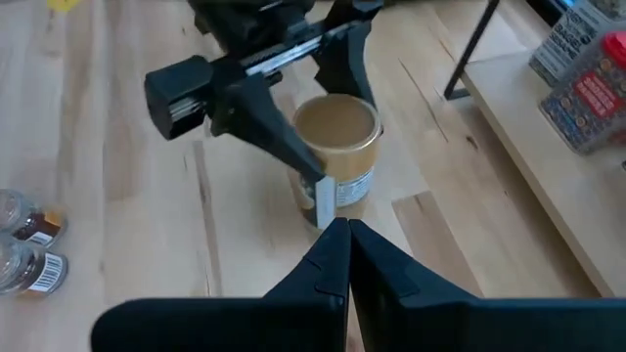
**Depth of the round tan-lidded jar at (336, 147) from the viewer? (in inches) Roughly is fine.**
I'd estimate 8 inches.

**Estimate the distance that separates pixel (454, 287) and the round tan-lidded jar at (336, 147). (in inches) Roughly is fine.**
About 6 inches apart.

**Estimate the camera's range to pixel (548, 278). (in inches) Roughly is fine.**
Looks like 11 inches.

**Pixel (220, 167) — depth? (in inches) Roughly is fine.**
The camera is 13 inches from pixel (220, 167).

**Checking: how far is pixel (35, 314) from pixel (220, 167)? (in inches) Roughly is fine.**
It's about 8 inches.

**I'd like to know the distance between pixel (134, 330) and pixel (595, 54). (in inches) Roughly is fine.**
Just about 13 inches.

